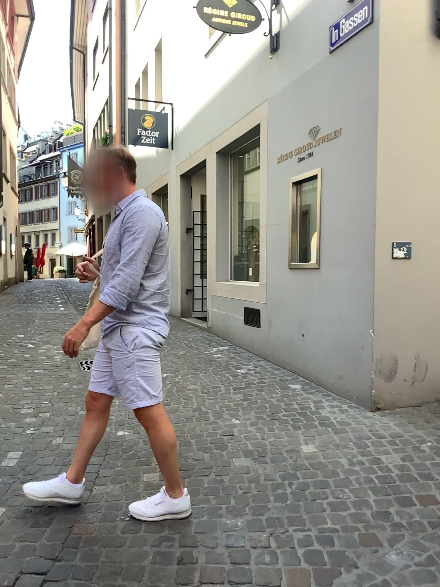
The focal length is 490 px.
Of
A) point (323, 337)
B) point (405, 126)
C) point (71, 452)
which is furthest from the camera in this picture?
point (323, 337)

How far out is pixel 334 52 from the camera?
3.85 meters

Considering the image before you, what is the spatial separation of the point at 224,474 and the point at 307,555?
74 cm

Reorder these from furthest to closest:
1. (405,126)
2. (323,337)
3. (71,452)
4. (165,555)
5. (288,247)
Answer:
(288,247)
(323,337)
(405,126)
(71,452)
(165,555)

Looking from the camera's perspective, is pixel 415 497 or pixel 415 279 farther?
pixel 415 279

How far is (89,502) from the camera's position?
7.83 ft

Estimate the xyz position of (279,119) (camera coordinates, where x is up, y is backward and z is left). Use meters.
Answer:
(1.68, -4.75, -0.57)

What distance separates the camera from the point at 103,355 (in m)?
2.34

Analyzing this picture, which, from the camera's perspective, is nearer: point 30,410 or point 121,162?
point 121,162

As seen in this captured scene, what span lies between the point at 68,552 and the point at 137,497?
47 centimetres

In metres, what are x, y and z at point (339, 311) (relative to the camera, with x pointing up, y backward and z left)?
(-0.16, -3.88, -0.94)

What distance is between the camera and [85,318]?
2.02m

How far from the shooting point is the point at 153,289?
85.4 inches

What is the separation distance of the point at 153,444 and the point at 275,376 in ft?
7.94

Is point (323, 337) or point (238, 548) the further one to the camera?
point (323, 337)

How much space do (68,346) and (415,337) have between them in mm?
2545

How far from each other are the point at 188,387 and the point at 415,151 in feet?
8.56

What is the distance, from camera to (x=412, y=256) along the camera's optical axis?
3.50 m

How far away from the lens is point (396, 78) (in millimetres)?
3422

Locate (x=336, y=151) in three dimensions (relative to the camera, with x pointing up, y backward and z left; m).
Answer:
(1.11, -3.85, -0.92)

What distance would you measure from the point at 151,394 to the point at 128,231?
0.72 meters

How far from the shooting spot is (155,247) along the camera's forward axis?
213cm

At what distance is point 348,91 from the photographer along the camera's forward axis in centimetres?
370
